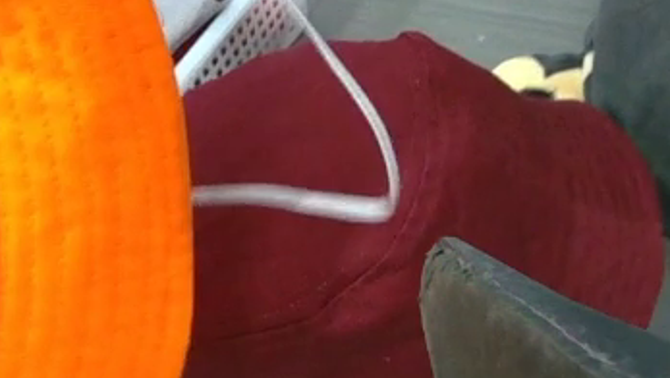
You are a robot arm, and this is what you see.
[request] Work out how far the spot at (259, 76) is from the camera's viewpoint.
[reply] roughly 31.9 centimeters
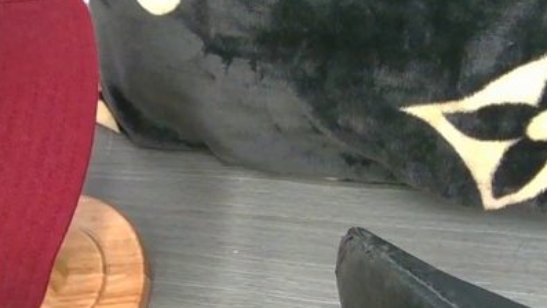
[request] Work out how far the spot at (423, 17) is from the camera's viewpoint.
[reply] roughly 34.4 centimeters
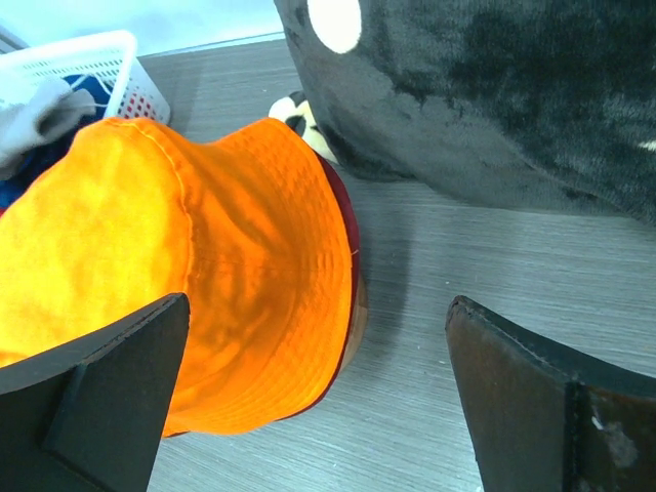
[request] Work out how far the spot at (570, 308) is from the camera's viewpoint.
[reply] roughly 32.4 centimeters
